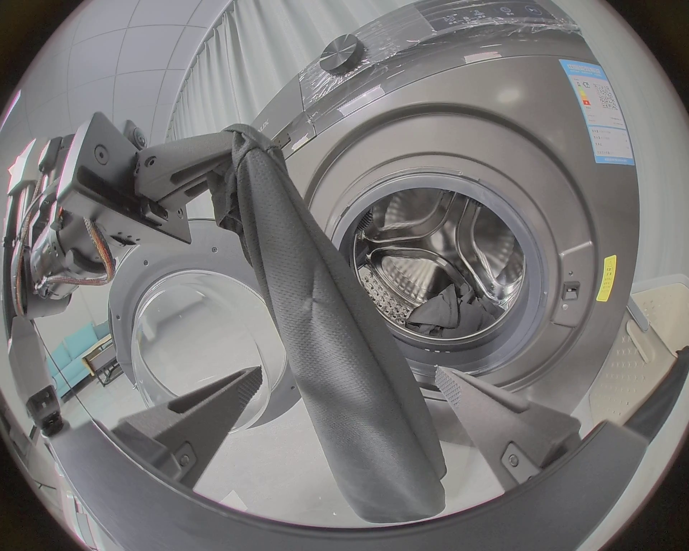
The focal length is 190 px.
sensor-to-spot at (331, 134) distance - 21.2 centimeters.
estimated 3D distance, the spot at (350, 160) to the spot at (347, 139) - 2.9 centimeters.
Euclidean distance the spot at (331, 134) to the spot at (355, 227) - 13.9 centimeters.
